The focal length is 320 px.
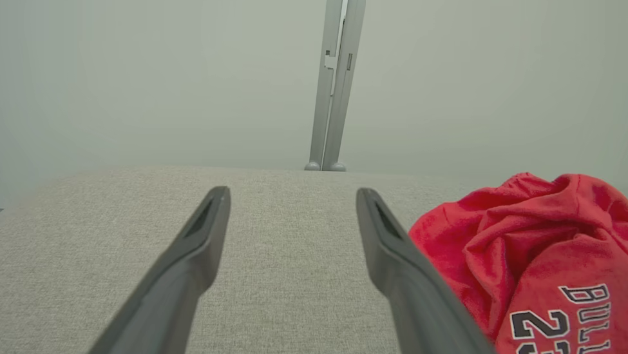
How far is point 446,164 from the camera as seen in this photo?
84.9 cm

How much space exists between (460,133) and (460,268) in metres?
0.627

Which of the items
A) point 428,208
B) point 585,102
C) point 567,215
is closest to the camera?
point 567,215

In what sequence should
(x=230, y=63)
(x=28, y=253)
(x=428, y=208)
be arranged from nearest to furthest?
(x=28, y=253) < (x=428, y=208) < (x=230, y=63)

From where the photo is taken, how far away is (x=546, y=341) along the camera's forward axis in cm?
19.5

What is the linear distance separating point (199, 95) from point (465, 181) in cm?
55.4

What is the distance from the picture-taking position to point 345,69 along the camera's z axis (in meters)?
0.707

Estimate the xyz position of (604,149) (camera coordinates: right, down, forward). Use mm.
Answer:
(779, -73, 891)

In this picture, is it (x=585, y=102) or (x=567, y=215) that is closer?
(x=567, y=215)

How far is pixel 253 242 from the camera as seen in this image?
1.002 ft

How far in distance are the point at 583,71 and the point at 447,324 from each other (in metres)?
0.975

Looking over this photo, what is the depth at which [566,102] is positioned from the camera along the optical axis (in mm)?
811

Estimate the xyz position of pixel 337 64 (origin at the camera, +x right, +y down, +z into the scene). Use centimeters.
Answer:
(5.1, -24.8, 69.9)

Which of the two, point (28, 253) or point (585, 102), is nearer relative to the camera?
point (28, 253)

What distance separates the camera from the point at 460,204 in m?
0.301

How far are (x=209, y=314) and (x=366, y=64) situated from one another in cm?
62.3

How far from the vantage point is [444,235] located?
0.289m

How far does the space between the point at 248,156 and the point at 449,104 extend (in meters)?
0.494

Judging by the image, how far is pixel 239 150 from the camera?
0.760 m

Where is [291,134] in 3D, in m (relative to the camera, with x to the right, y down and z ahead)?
(-0.055, -0.103, 0.761)

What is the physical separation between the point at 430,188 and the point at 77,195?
468 mm

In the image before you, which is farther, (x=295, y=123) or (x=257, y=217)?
(x=295, y=123)

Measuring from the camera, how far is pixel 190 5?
60.0 cm
